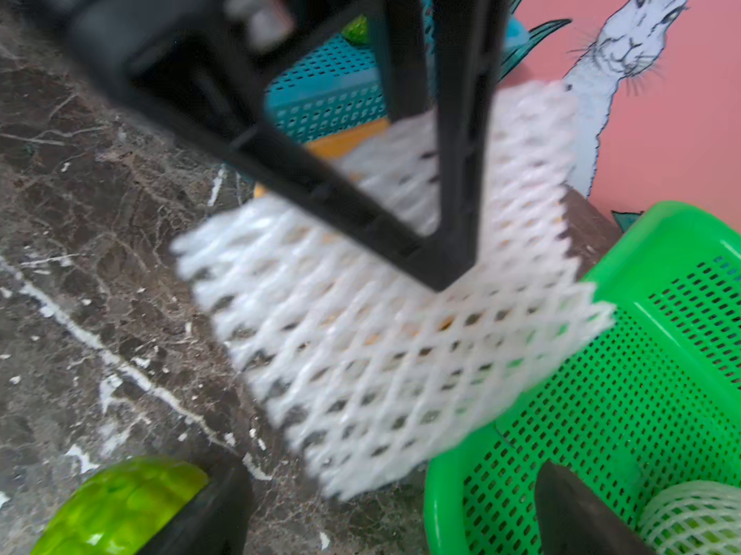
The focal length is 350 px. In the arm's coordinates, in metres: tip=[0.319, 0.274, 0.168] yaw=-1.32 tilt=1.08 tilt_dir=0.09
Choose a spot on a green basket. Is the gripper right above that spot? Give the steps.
Green basket: pixel (730, 387)
Going straight down, the gripper lands at: (315, 518)
Error right in the picture ≈ 0.381 m
Error up in the picture ≈ 0.108 m
Picture right, in the arm's axes = (cos(yaw), sin(yaw)) = (cos(-1.32), sin(-1.32)) = (0.248, -0.969)
Picture up, in the arm's axes = (-sin(yaw), cos(yaw)) = (0.969, 0.248)
Move = error right · picture right + error up · picture up = 0.381 · (0.248, -0.969) + 0.108 · (0.969, 0.248) = (0.199, -0.342) m
Goal = tip + move = (0.319, 0.274) + (0.199, -0.342) = (0.518, -0.068) m
Length of the move = √(0.199² + (-0.342)²) = 0.396 m
Lined up (within 0.02 m)? 0.396 ≥ 0.02, so no
